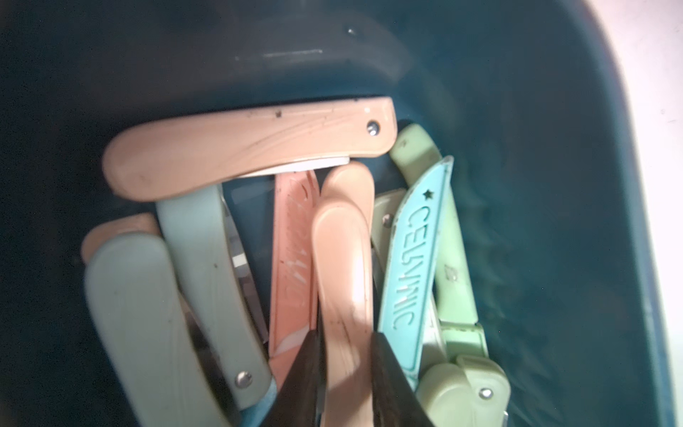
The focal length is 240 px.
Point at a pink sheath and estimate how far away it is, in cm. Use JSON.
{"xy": [167, 157], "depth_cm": 7.6}
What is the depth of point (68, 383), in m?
0.07
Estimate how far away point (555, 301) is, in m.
0.08
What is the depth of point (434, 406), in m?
0.10
